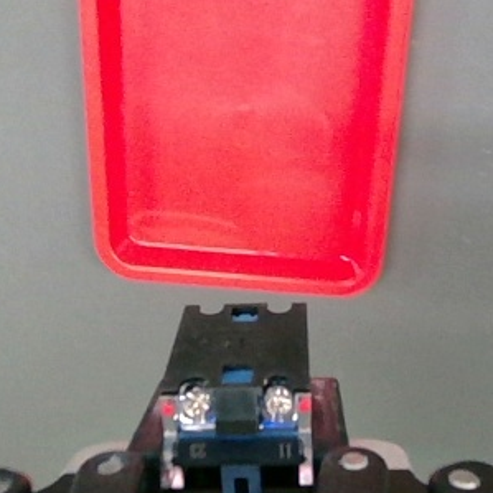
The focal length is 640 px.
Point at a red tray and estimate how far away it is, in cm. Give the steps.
Pixel: (246, 22)
Endpoints: (86, 88), (399, 102)
Apparent span = sqrt((399 - 86)^2 + (102 - 88)^2) = 313 px
Real span ≈ 26.6 cm
Distance = focal length * real span / apparent span = 640 * 26.6 / 313 = 54.4 cm
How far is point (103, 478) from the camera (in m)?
0.11
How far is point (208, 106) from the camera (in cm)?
56.4
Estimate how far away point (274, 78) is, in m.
0.55
